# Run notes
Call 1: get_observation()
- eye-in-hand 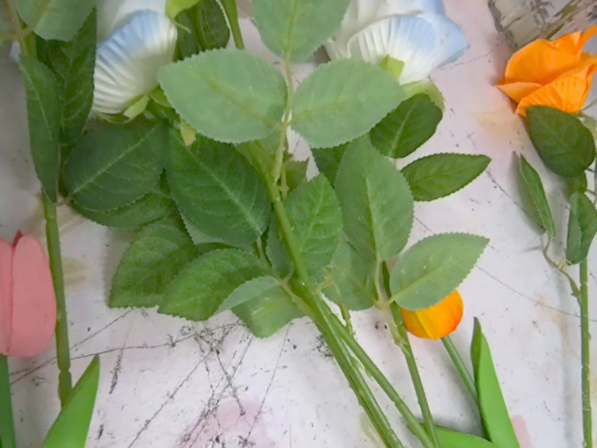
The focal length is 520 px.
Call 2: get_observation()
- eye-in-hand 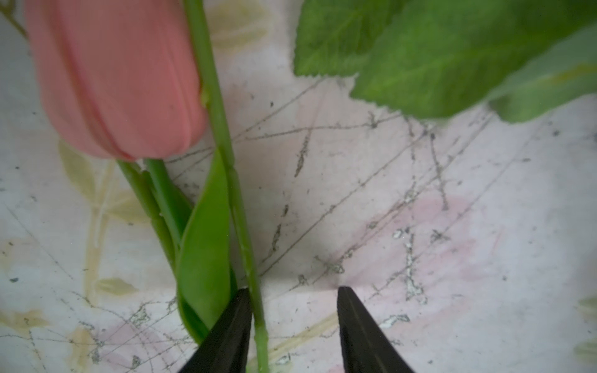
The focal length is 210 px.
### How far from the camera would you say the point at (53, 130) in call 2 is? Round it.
3 inches

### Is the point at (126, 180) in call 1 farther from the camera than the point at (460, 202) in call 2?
yep

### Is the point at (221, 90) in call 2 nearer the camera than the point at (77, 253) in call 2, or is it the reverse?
the point at (221, 90) in call 2

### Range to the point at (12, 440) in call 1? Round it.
7 inches

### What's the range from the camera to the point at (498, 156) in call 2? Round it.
3 inches

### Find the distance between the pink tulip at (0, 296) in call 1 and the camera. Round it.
7 inches

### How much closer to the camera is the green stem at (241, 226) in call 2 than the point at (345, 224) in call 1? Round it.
8 inches

